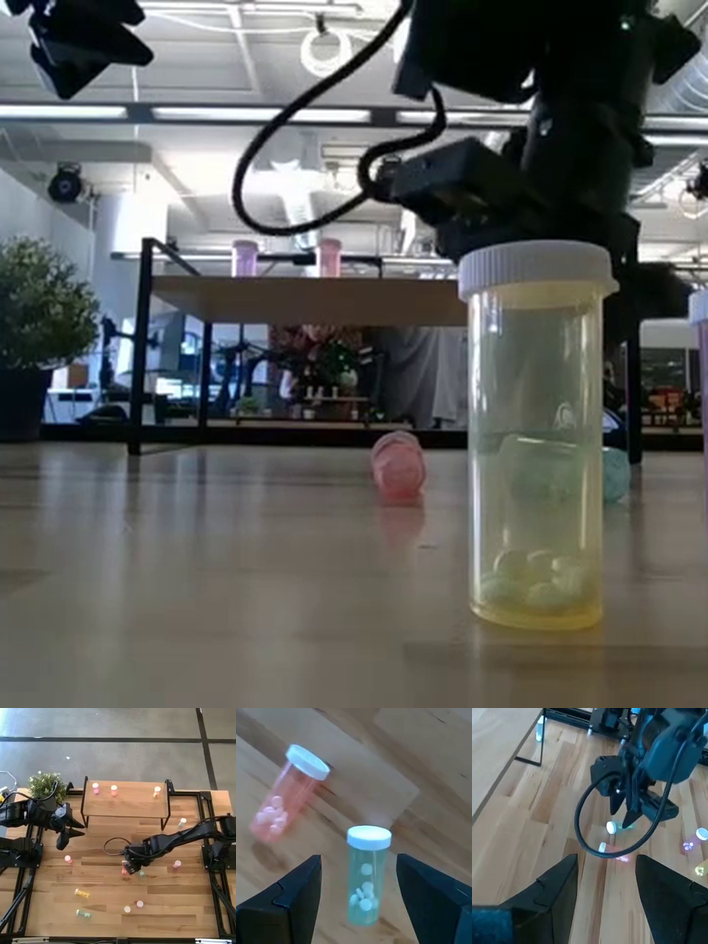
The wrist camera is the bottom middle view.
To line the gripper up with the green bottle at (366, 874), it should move 0.5 centimeters right and 2.4 centimeters down.
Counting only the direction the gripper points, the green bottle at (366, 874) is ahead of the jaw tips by 2.7 centimeters.
